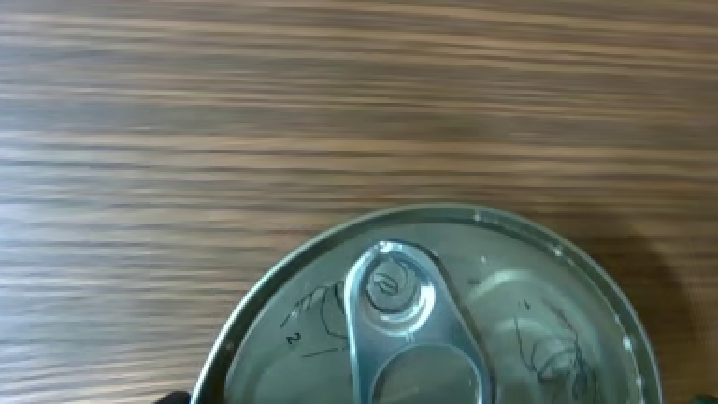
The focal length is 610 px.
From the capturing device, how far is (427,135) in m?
0.130

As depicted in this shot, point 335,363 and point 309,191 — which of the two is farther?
point 309,191

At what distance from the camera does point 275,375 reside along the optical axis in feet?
0.295

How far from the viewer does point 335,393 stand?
0.297 ft

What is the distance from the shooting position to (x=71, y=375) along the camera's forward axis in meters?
0.124

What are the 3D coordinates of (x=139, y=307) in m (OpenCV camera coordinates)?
(-0.042, 0.021, 0.125)

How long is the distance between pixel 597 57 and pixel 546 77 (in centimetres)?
1.3

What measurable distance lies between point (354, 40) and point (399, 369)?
0.071 metres

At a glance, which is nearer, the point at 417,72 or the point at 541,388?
the point at 541,388

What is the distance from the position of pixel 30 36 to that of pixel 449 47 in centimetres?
8.2

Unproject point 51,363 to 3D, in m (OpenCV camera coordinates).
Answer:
(-0.058, 0.031, 0.124)

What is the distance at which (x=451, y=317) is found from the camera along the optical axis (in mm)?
87

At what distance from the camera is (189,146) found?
127 millimetres

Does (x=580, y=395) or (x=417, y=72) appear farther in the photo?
(x=417, y=72)

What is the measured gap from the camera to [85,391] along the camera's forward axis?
12.4cm

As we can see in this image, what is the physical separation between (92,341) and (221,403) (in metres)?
0.048

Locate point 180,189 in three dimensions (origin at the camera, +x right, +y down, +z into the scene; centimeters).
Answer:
(-3.5, -0.2, 12.6)

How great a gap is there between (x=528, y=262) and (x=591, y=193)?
2.15 inches

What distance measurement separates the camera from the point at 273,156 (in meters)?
0.127

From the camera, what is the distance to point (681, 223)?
0.132 m

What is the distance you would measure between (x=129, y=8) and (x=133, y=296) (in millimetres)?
57
